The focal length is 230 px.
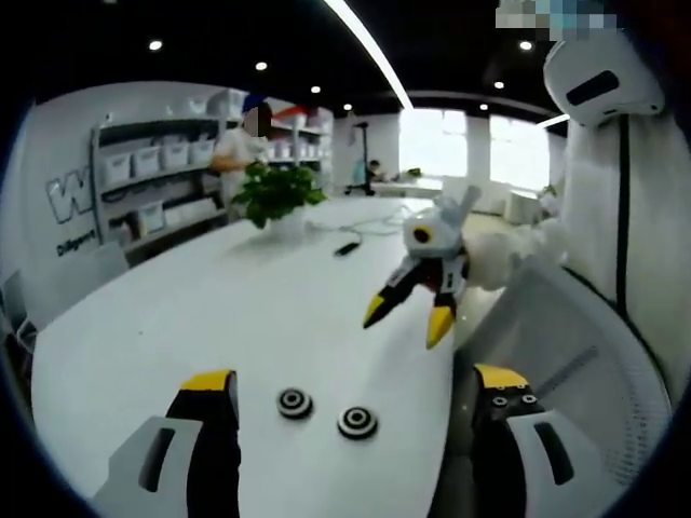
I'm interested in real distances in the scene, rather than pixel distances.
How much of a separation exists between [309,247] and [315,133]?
387.5cm

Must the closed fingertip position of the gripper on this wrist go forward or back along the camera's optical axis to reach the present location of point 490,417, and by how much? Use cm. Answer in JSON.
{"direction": "back", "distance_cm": 5.8}

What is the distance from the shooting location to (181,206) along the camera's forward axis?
76.17 inches

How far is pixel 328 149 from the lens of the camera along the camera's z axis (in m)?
4.402

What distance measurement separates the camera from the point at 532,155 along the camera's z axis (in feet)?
11.793

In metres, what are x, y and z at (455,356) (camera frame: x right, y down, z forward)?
(0.170, 0.150, 0.324)

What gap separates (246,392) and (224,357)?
8.8 cm

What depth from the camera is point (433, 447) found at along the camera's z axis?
0.590 ft

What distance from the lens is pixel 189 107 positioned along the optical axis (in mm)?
1456

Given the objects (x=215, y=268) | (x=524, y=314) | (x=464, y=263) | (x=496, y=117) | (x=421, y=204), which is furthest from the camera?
(x=496, y=117)

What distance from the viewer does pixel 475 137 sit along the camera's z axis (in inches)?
161.12

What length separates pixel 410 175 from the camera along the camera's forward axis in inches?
162.55

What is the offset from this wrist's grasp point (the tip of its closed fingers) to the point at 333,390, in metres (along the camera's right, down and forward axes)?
(-0.026, 0.106, 0.153)

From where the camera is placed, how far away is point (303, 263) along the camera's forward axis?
0.650 metres

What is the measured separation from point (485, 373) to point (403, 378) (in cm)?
21.9

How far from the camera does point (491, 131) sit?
12.643 feet

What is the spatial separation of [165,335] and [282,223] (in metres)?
0.583

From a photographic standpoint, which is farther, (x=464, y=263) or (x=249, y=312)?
(x=249, y=312)

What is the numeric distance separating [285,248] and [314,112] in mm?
4183

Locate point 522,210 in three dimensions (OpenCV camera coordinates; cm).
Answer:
(298.9, -93.1, 310.2)

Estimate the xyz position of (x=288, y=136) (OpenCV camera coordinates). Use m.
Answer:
(-1.017, -2.126, 3.302)

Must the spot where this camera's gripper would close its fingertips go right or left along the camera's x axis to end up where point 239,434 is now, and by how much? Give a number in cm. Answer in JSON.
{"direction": "left", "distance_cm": 13.5}

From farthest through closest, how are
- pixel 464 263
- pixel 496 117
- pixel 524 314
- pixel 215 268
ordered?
pixel 496 117 > pixel 215 268 > pixel 464 263 > pixel 524 314

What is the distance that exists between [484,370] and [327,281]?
472 mm

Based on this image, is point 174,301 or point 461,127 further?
point 461,127

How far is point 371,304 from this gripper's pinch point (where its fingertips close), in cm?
16.7

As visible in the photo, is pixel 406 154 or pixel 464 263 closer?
pixel 464 263
